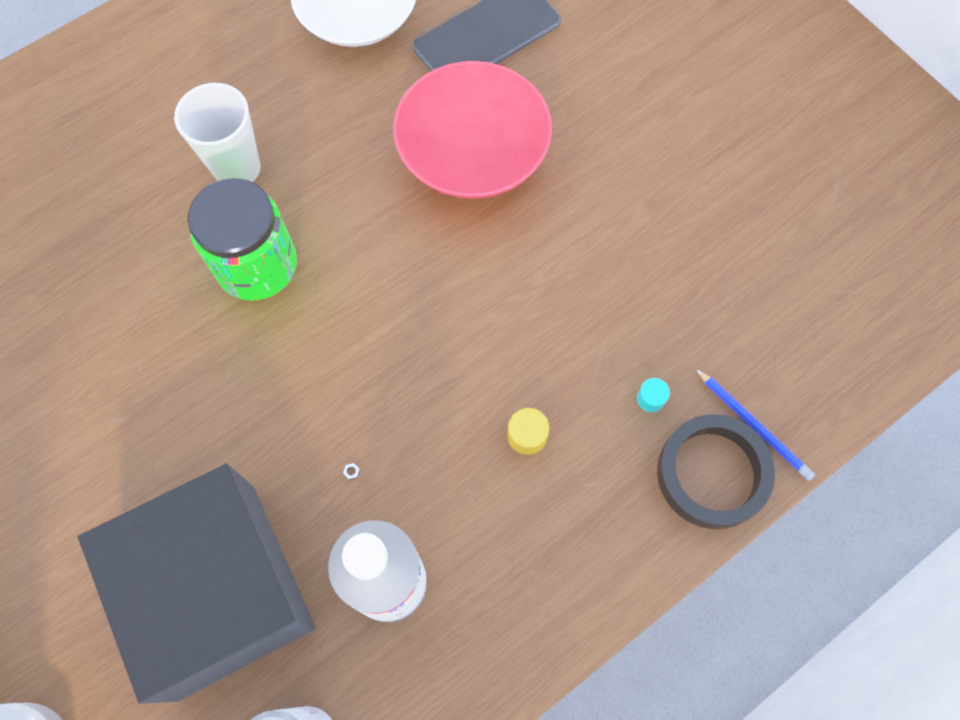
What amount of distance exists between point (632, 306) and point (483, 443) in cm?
20.1

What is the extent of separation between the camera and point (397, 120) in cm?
89.6

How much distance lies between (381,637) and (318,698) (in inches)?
2.80

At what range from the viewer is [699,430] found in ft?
2.661

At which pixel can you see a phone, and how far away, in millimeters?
(486, 32), 979 millimeters

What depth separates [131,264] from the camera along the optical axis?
2.927ft

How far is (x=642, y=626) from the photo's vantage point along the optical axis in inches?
30.46

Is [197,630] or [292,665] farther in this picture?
[292,665]

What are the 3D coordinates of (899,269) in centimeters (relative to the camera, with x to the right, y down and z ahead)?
(41.7, -9.0, 89.0)

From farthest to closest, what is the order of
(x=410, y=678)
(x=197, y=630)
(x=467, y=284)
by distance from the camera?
(x=467, y=284)
(x=410, y=678)
(x=197, y=630)

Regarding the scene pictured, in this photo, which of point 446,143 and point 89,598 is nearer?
point 89,598

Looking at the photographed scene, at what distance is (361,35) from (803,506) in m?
1.021

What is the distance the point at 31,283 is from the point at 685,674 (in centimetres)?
107.3

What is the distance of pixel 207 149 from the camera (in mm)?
839

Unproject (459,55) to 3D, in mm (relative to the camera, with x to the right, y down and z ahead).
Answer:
(-22, -329, 968)

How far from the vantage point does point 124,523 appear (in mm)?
710

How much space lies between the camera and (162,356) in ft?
2.818

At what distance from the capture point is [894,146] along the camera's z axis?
938mm

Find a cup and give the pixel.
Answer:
(217, 122)
